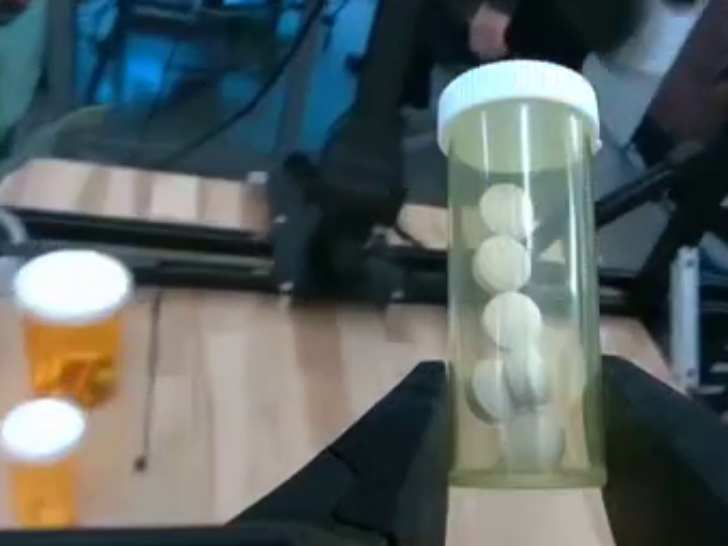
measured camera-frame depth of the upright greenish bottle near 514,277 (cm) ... 9.8
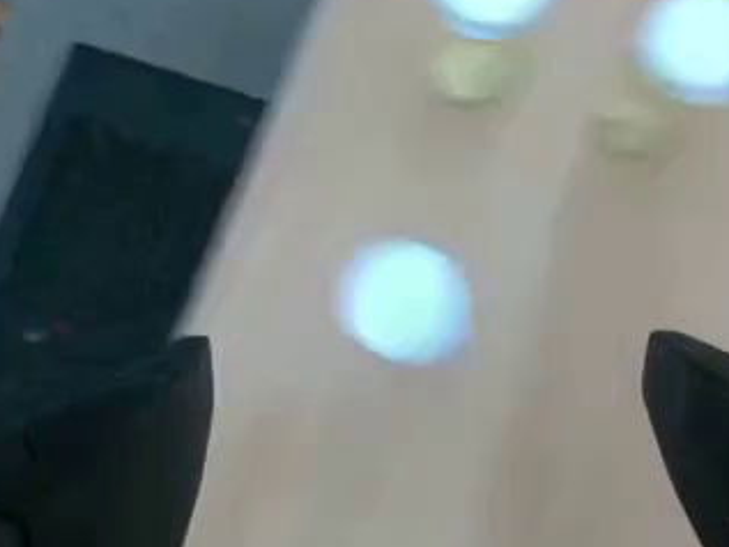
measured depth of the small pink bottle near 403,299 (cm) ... 16.1
